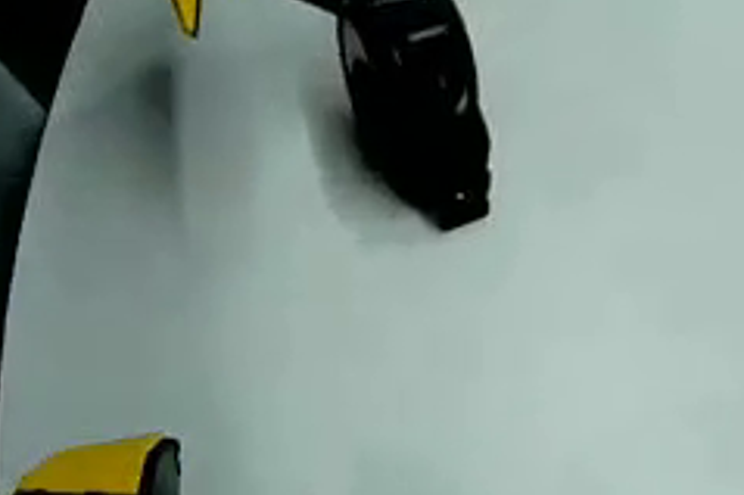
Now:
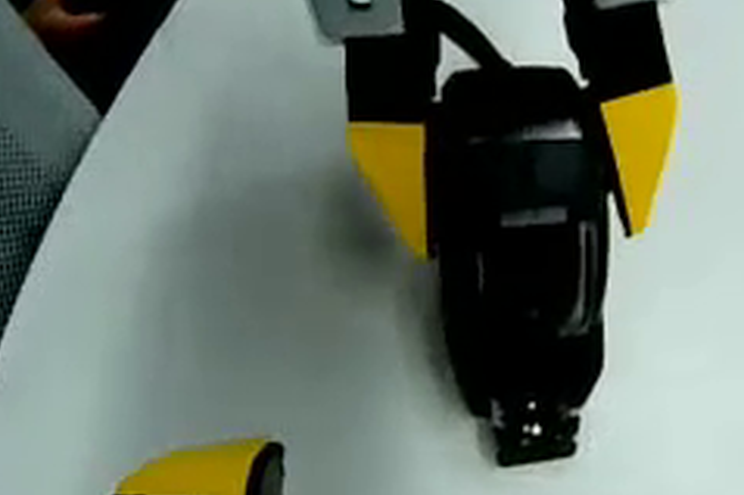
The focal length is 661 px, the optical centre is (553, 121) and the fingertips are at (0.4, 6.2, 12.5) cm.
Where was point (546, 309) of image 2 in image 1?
[449, 79]
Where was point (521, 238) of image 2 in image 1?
[423, 44]
